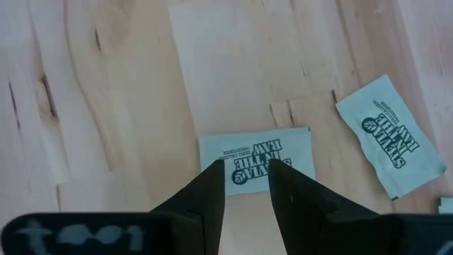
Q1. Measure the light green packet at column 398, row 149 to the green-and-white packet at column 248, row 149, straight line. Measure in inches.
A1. 3.3 in.

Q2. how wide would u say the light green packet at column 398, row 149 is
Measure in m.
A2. 0.034 m.

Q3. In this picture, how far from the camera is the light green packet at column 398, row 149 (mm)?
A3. 126 mm.

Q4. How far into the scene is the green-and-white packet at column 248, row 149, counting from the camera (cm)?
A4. 12.8 cm.

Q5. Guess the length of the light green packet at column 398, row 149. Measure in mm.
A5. 62 mm.

